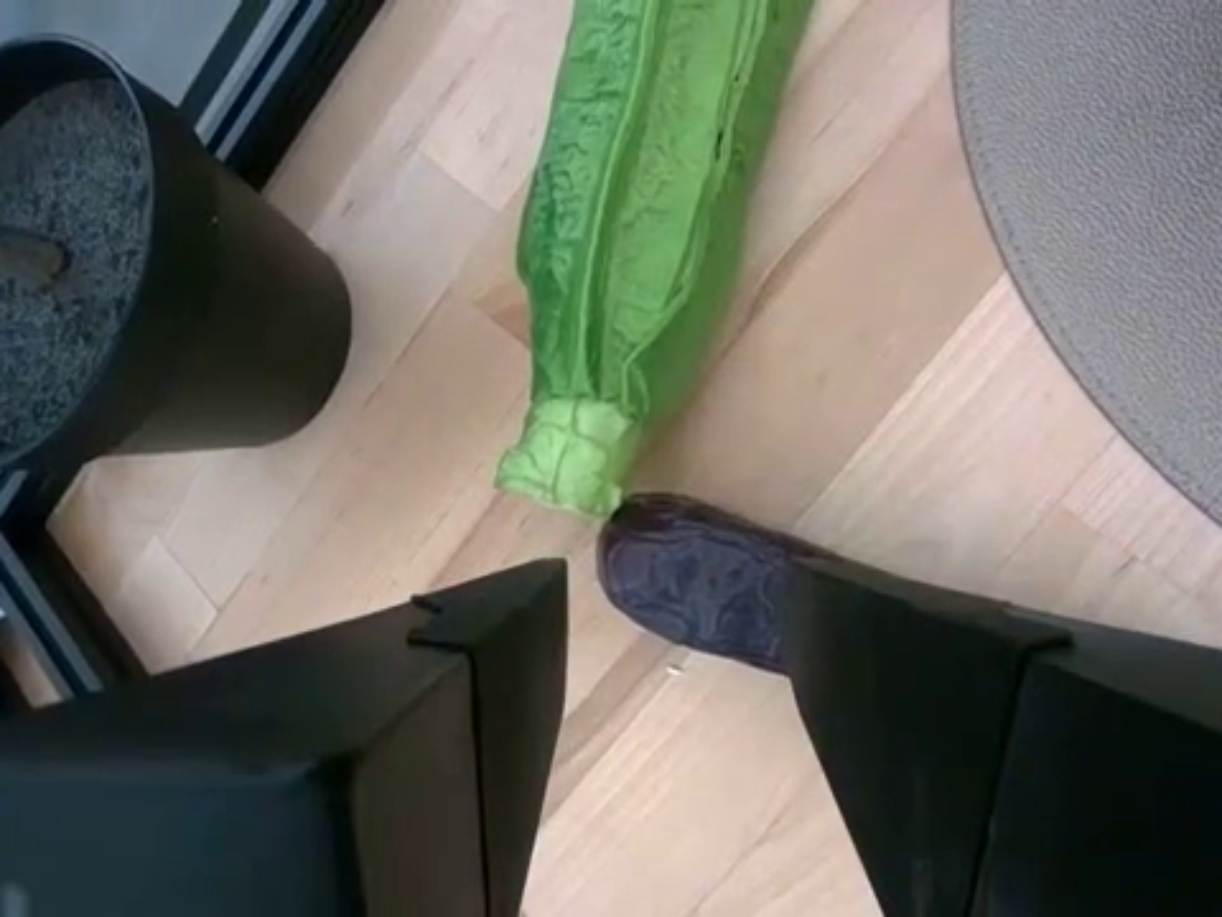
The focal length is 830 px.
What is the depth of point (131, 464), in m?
0.338
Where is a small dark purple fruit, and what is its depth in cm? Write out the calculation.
Position in the image: (696, 587)
Edges: (680, 646), (732, 513)
Size in pixels = sqrt((732 - 680)^2 + (646 - 513)^2) = 143 px
Actual size ≈ 3.7 cm
Distance from the camera = focal length * actual size / size in pixels = 830 * 3.7 / 143 = 21.5 cm
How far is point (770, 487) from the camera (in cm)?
23.7
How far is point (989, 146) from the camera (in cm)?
23.0
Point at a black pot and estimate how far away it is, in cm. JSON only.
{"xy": [80, 281], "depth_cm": 20.6}
